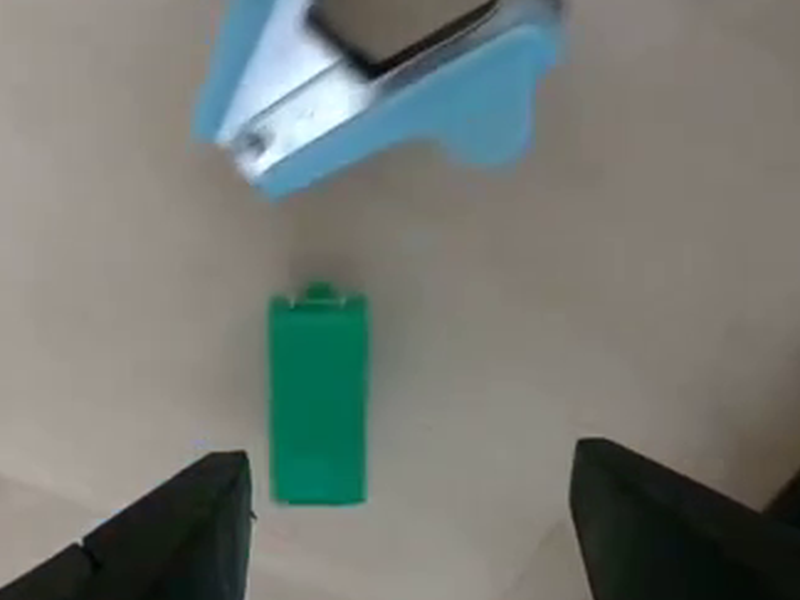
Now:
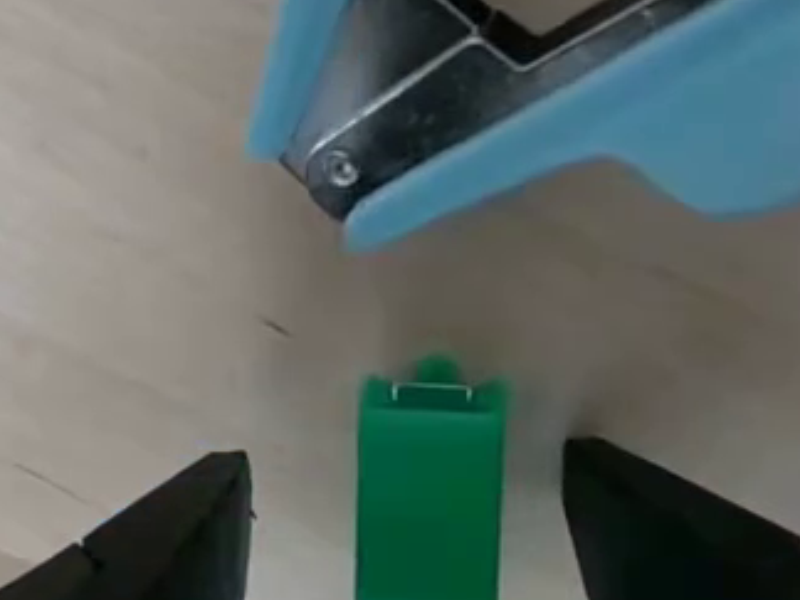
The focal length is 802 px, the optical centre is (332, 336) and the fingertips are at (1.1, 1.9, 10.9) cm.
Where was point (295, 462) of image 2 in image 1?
[214, 354]
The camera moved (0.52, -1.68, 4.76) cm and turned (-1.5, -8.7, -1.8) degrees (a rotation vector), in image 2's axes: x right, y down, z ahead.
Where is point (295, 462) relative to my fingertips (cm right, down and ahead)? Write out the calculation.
Match in image 1: (214, 354)
Lens distortion: small
Without the rotation = (214, 354) rotated by (1.5, 8.7, 1.8) degrees = (336, 331)
Shift in y = 331 − 462 = -131 px
Pixels from centre = 331 − 336 = -5 px
Depth = (focal length × move down − pixels from centre × move ahead) / shift = (802 × (-1.68) − (-5) × 4.76) / (-131) = (-1347.36 − (-23.8)) / (-131) = -1323.56 / (-131) = 10.1 cm
Right of the camera = (x − centre x) × depth / focal length = (295 − 332) × 10.1 / 802 = -0.5 cm
Down from the camera = (y − centre y) × depth / focal length = (462 − 336) × 10.1 / 802 = 1.6 cm
Offset = (right, down, depth) − fingertips = (-0.5, 1.6, 10.1) − (1.1, 1.9, 10.9) = (-1.6, -0.3, -0.8) cm
Between the fingers? yes
